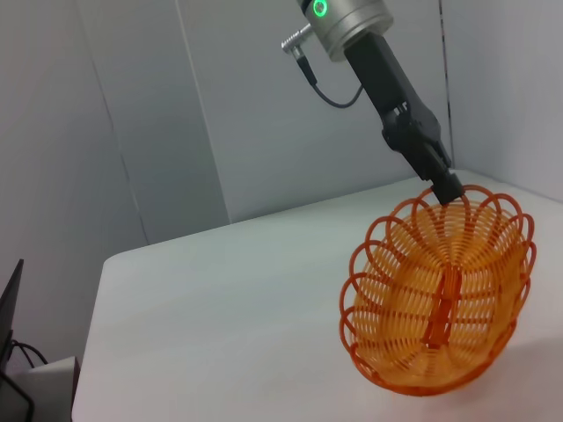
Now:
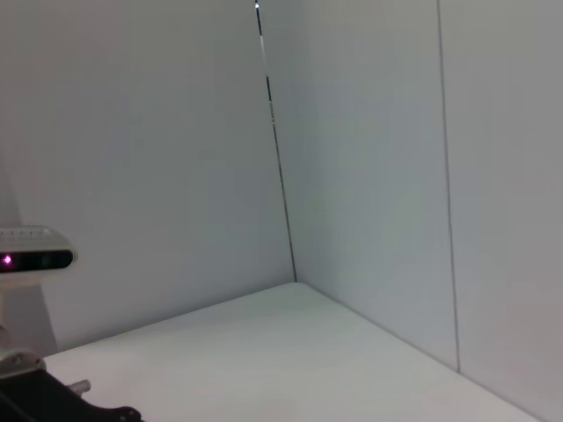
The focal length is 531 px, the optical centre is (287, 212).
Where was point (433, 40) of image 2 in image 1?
out of view
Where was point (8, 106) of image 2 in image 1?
out of view
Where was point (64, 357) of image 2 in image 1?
[239, 226]
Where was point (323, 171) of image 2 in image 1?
[497, 37]
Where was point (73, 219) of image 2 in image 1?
[243, 98]
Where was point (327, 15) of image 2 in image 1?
out of view
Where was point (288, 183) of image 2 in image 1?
[451, 60]
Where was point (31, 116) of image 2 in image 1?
out of view
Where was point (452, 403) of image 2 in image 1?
out of view
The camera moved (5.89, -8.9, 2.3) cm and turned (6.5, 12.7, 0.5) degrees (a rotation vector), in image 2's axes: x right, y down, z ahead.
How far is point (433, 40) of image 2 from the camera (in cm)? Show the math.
Match in image 1: out of view, so can't triangulate
Estimated depth ≈ 49.6 cm
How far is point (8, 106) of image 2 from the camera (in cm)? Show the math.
Match in image 1: out of view, so can't triangulate
Estimated depth ≈ 69.3 cm
